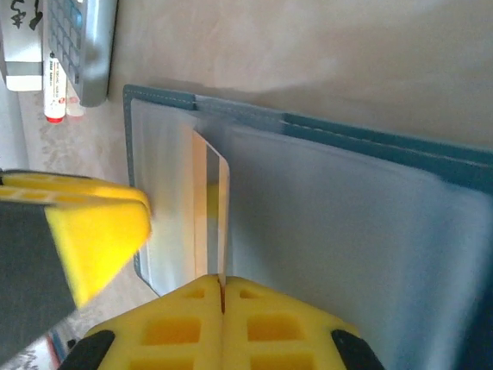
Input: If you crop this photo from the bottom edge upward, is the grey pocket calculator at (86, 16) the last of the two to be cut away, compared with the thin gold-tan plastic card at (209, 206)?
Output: yes
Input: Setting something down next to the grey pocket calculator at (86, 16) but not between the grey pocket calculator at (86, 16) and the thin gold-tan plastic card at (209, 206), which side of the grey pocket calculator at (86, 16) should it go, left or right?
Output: left
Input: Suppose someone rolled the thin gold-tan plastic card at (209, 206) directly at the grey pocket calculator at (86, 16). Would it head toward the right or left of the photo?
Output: left
